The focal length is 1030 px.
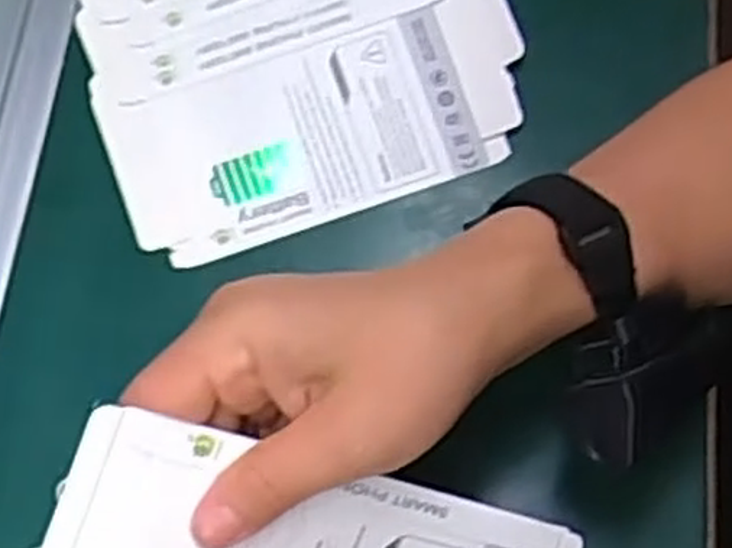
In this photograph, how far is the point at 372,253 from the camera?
44.2cm

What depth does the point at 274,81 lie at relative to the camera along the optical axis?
45.7 centimetres

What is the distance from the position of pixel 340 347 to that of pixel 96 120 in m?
0.218

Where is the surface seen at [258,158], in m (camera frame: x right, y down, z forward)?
(-0.046, -0.050, 0.452)

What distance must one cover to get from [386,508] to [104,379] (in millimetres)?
186

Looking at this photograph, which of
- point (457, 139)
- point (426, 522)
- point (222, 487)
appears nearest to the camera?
point (222, 487)

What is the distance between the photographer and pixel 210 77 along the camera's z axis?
0.458 m

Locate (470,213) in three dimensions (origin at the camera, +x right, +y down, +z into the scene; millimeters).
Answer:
(45, -26, 443)

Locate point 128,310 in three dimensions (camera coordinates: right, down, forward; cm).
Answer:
(-10.3, 1.6, 45.9)

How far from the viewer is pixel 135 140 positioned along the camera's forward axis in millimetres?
451

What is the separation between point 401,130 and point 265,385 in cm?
18.5

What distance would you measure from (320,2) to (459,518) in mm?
243

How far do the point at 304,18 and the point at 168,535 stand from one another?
0.807 feet

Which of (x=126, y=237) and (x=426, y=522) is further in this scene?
(x=126, y=237)

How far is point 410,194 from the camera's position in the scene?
17.67 inches

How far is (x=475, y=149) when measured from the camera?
0.452m

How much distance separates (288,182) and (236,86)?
48mm

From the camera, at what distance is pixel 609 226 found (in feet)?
1.109

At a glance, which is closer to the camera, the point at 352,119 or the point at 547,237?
the point at 547,237

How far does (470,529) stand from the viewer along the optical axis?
13.35 inches

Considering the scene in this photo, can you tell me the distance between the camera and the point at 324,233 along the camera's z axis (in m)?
0.445

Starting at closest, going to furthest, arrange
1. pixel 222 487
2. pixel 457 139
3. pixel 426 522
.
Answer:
1. pixel 222 487
2. pixel 426 522
3. pixel 457 139
